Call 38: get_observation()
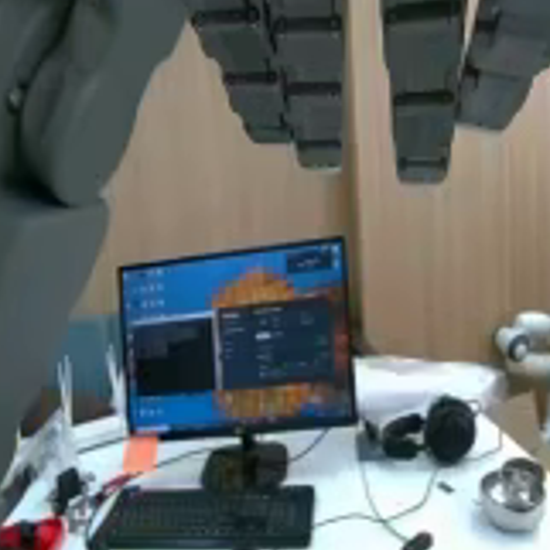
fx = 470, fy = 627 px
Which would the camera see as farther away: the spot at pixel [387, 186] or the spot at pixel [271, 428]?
the spot at pixel [387, 186]

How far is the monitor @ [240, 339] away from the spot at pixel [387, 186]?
~65.4 inches

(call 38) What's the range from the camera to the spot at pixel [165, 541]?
~34.8 inches

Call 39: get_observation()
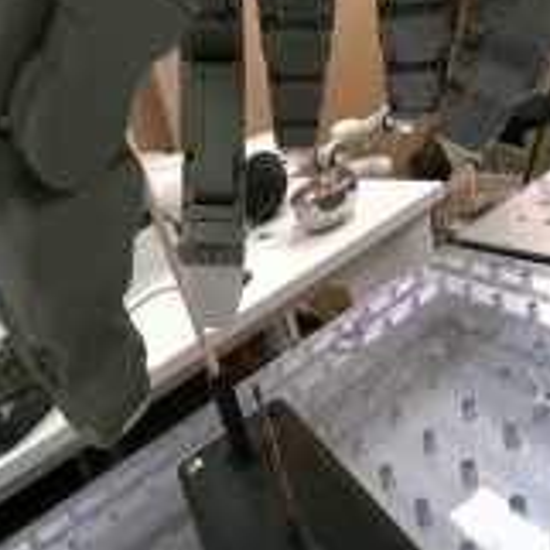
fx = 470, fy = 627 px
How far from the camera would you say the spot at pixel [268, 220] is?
~37.4 inches

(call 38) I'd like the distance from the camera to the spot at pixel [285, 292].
~42.3 inches

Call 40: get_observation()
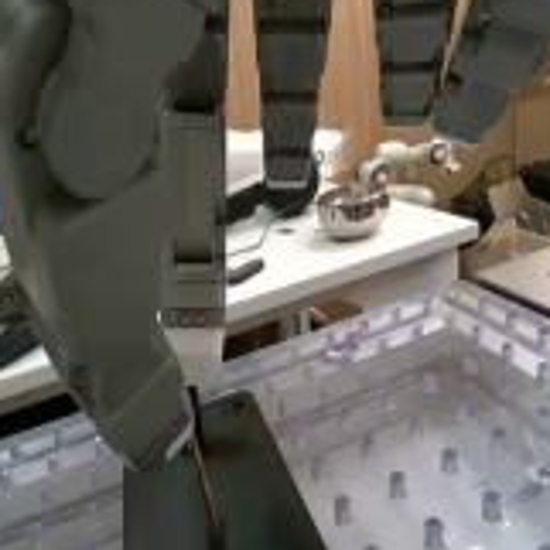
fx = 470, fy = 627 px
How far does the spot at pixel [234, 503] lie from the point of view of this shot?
~7.1 inches

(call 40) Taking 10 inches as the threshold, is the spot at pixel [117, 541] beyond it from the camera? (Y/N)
N

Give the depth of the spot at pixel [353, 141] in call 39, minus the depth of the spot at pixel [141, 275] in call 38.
59.5 inches

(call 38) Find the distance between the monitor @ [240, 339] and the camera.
~42.7 inches

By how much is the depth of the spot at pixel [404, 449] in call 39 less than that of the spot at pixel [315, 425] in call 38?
32.9 inches

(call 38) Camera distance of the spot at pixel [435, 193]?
~100.1 inches

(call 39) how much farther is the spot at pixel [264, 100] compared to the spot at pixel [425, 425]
~90.5 inches

